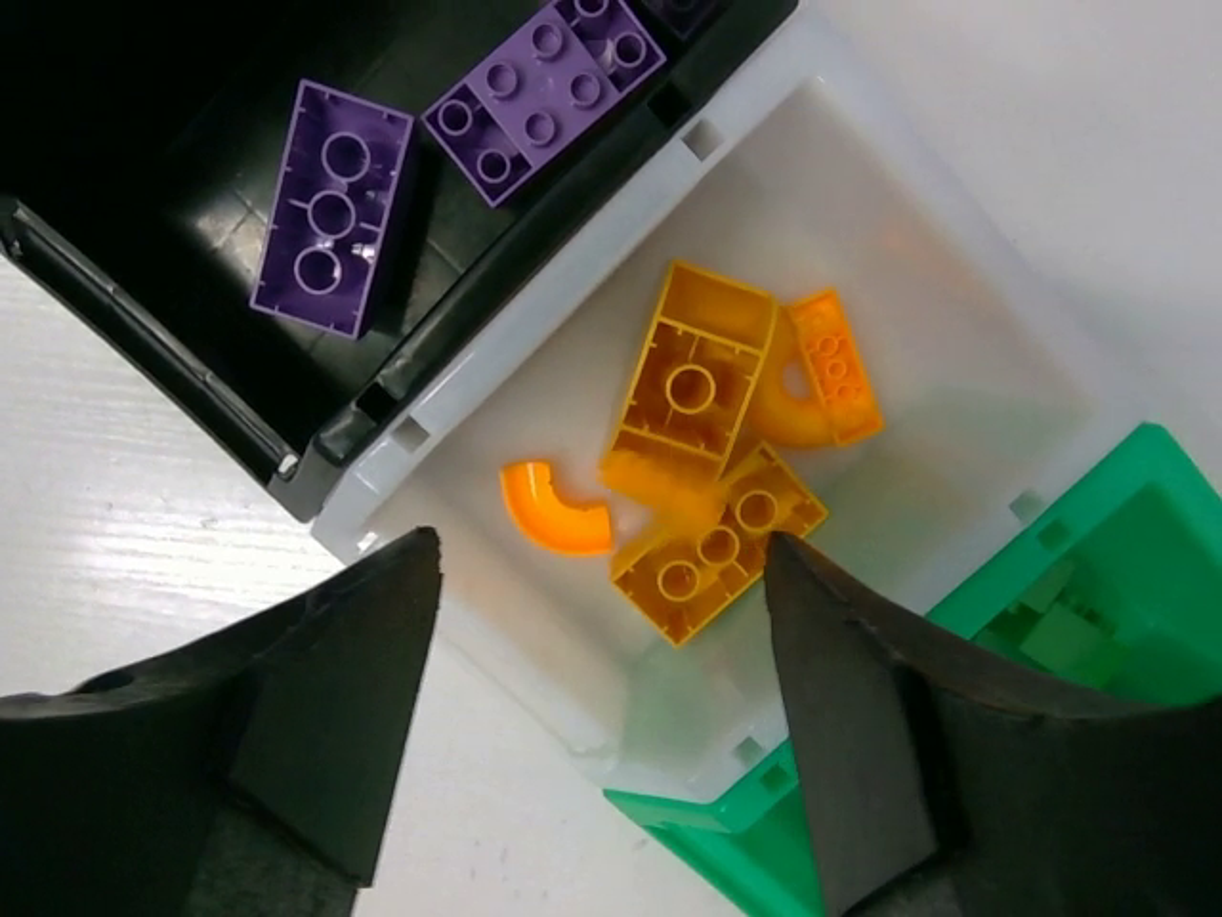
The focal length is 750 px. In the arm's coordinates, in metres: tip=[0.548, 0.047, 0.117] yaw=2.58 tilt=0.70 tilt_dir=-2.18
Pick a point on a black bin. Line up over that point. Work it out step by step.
Black bin: pixel (155, 155)
Spot straight below the gripper: (601, 477)
Gap right in the picture ~ -0.128 m
Gap up in the picture ~ 0.093 m
Picture right, in the arm's axes = (cos(yaw), sin(yaw)) = (cos(2.58), sin(2.58)) = (-0.846, 0.533)
Picture up, in the arm's axes = (-sin(yaw), cos(yaw)) = (-0.533, -0.846)
Move = gap right * picture right + gap up * picture up = -0.128 * (-0.846, 0.533) + 0.093 * (-0.533, -0.846) = (0.059, -0.147) m
New position = tip + move = (0.548, 0.047) + (0.059, -0.147) = (0.607, -0.100) m
Length of the move = sqrt(0.059**2 + (-0.147)**2) = 0.158 m
Already lined up (within 0.02 m)? 0.158 >= 0.02, so no
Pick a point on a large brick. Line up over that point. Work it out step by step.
Large brick: pixel (688, 383)
Spot straight below the gripper: (601, 477)
Gap right in the picture ~ 0.024 m
Gap up in the picture ~ 0.028 m
Picture right, in the arm's axes = (cos(yaw), sin(yaw)) = (cos(2.58), sin(2.58)) = (-0.846, 0.533)
Picture up, in the arm's axes = (-sin(yaw), cos(yaw)) = (-0.533, -0.846)
Move = gap right * picture right + gap up * picture up = 0.024 * (-0.846, 0.533) + 0.028 * (-0.533, -0.846) = (-0.035, -0.011) m
New position = tip + move = (0.548, 0.047) + (-0.035, -0.011) = (0.513, 0.036) m
Length of the move = sqrt((-0.035)**2 + (-0.011)**2) = 0.037 m
Already lined up (within 0.02 m)? 0.037 >= 0.02, so no
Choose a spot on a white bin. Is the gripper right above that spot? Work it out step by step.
White bin: pixel (917, 251)
Spot straight below the gripper: (601, 477)
Gap right in the picture ~ 0.075 m
Gap up in the picture ~ 0.060 m
Picture right, in the arm's axes = (cos(yaw), sin(yaw)) = (cos(2.58), sin(2.58)) = (-0.846, 0.533)
Picture up, in the arm's axes = (-sin(yaw), cos(yaw)) = (-0.533, -0.846)
Move = gap right * picture right + gap up * picture up = 0.075 * (-0.846, 0.533) + 0.060 * (-0.533, -0.846) = (-0.095, -0.011) m
New position = tip + move = (0.548, 0.047) + (-0.095, -0.011) = (0.453, 0.036) m
Length of the move = sqrt((-0.095)**2 + (-0.011)**2) = 0.096 m
Lined up (within 0.02 m)? 0.096 >= 0.02, so no
